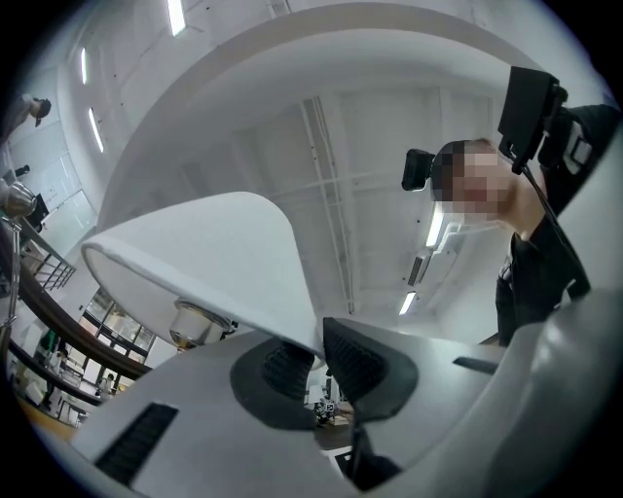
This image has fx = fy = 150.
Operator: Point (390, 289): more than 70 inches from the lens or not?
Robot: yes
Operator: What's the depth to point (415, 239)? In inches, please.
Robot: 101.2 inches or so.
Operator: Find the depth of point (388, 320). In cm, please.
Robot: Its depth is about 440.3 centimetres.
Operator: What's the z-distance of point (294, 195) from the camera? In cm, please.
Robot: It's about 242.0 centimetres away.
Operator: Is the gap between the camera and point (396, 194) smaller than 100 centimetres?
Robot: no
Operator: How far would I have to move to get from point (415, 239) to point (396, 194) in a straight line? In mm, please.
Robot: Looks like 1086 millimetres.
